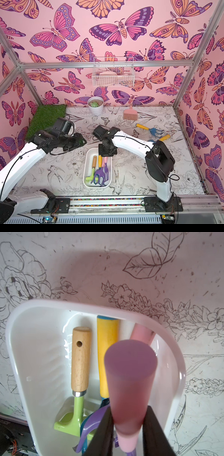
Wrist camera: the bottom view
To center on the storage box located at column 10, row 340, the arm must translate left.
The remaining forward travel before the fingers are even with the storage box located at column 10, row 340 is 1.6in.
